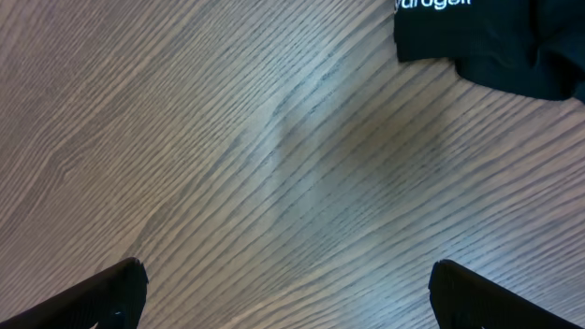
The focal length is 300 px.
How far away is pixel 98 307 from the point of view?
0.072 meters

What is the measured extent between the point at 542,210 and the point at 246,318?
0.250 meters

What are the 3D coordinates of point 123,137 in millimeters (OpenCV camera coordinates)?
(-145, -23, 256)

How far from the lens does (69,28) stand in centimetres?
24.1

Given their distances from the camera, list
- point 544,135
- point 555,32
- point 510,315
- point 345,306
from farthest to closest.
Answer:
1. point 345,306
2. point 544,135
3. point 555,32
4. point 510,315

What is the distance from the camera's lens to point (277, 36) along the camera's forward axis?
0.708 ft

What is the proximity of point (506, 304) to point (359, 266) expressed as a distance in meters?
0.187

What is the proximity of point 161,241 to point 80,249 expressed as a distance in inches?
3.64

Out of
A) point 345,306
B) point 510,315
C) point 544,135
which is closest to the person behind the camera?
point 510,315

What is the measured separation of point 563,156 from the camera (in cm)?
20.2

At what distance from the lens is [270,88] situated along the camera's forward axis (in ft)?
0.738

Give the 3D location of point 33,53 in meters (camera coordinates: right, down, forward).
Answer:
(-0.221, -0.095, 0.252)

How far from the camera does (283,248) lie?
0.253m

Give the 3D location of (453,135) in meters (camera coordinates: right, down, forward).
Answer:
(0.111, -0.020, 0.211)

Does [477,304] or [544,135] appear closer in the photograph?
[477,304]

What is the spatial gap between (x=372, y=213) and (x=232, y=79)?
0.147 meters

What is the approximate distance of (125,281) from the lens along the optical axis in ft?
0.274

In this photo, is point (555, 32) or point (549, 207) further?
point (549, 207)

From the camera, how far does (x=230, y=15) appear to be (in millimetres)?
218

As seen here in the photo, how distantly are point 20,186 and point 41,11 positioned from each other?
0.540ft

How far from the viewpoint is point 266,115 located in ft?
0.755

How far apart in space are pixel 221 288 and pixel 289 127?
160mm
